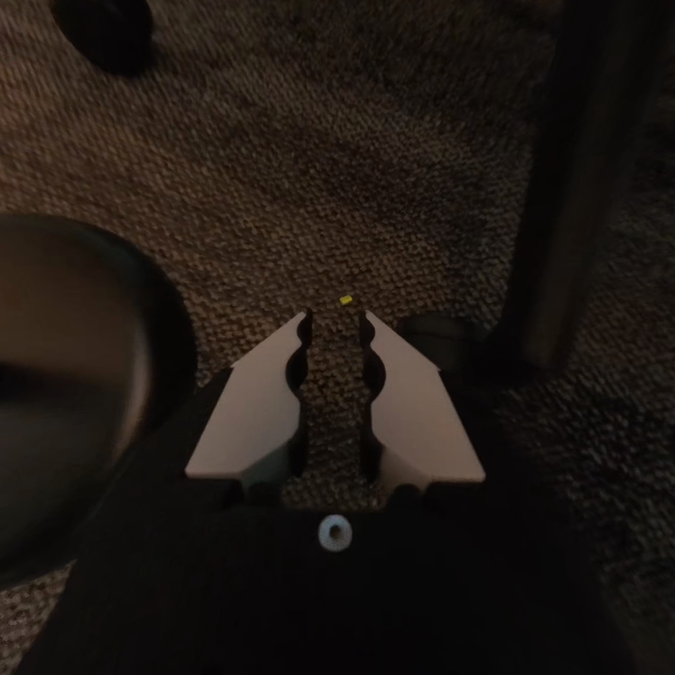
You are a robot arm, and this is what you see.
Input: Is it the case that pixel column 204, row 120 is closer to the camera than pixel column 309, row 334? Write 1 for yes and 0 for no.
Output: 0
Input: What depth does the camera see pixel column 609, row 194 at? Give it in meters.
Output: 0.104 m
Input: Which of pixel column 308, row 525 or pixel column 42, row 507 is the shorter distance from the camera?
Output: Pixel column 308, row 525
